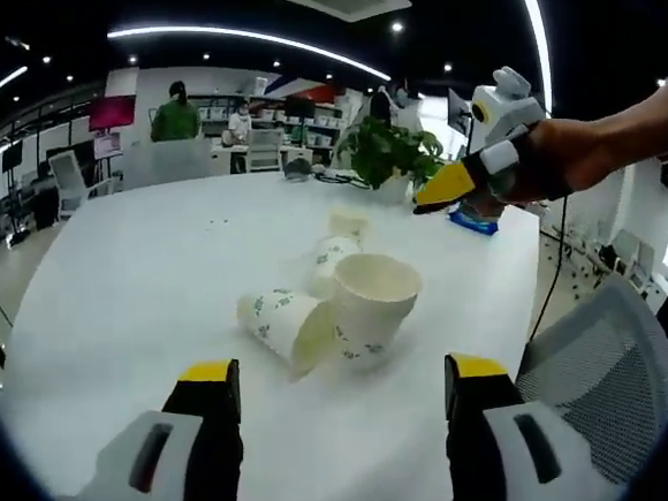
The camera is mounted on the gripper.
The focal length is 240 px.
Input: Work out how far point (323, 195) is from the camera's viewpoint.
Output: 82.3 cm
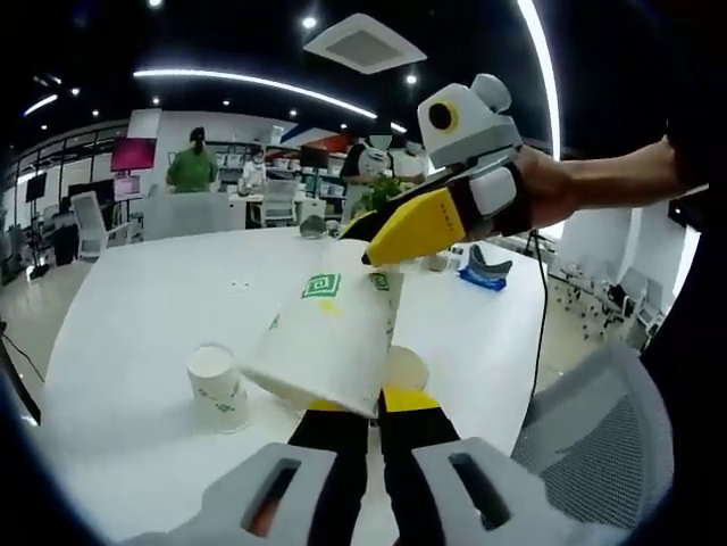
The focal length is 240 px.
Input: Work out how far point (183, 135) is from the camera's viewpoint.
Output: 301.4 cm
